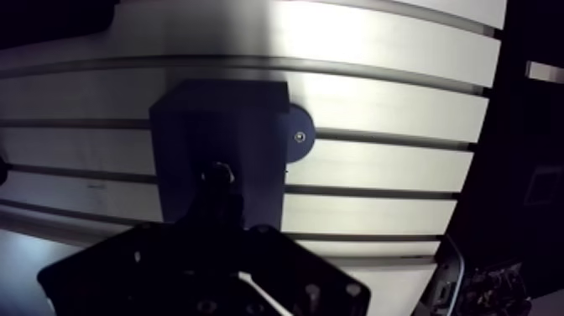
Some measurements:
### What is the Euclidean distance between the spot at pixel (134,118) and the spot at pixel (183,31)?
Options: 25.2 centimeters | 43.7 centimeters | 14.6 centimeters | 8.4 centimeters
8.4 centimeters

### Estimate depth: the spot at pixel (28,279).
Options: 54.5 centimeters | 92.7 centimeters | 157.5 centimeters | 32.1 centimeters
32.1 centimeters

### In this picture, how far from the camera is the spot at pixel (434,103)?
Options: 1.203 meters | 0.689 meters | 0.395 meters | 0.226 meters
0.226 meters

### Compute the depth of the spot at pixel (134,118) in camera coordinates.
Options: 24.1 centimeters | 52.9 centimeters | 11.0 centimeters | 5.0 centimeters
24.1 centimeters

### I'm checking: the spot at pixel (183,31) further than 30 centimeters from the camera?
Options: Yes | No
No

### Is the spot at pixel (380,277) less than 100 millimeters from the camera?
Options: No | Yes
No

